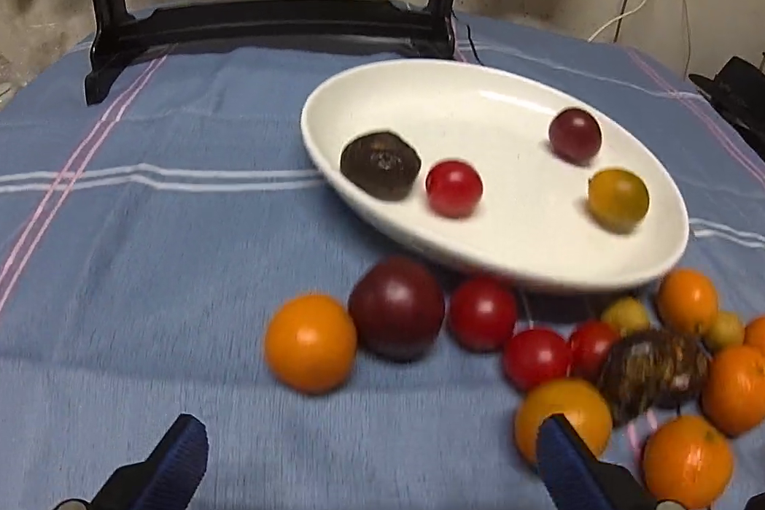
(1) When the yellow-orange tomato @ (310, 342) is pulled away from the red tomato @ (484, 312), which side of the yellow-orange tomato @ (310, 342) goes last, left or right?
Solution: right
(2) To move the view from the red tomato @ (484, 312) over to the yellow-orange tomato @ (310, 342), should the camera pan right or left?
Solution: left
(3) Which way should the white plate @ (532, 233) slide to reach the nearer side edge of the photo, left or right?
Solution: right
